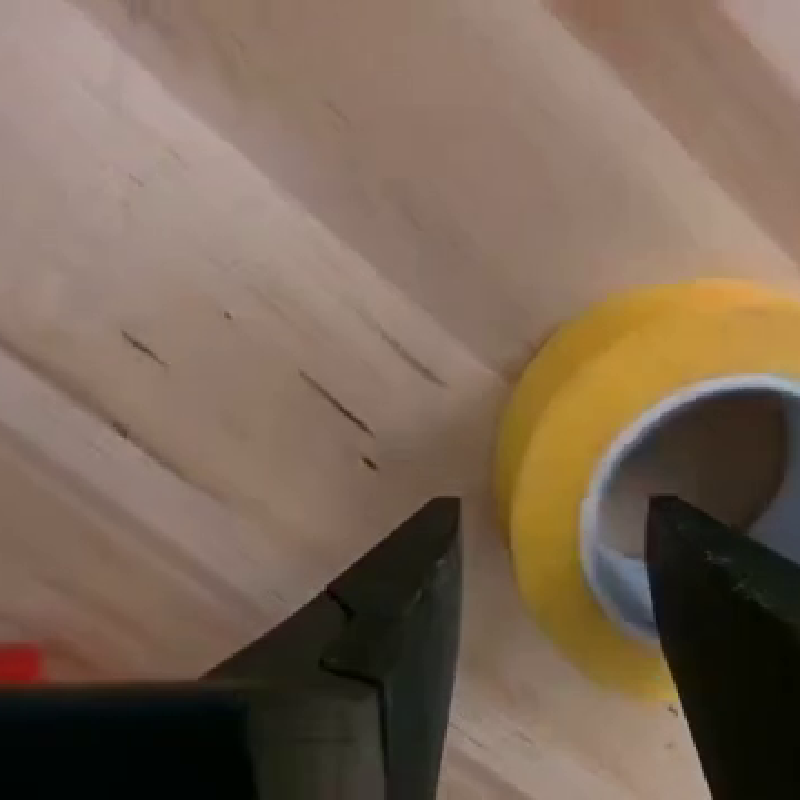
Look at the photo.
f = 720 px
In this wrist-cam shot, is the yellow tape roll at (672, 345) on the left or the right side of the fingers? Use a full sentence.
Relative to the end effector, the yellow tape roll at (672, 345) falls on the right.

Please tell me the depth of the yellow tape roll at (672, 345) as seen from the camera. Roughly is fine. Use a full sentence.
Measured from the camera, the yellow tape roll at (672, 345) is 4 in away.

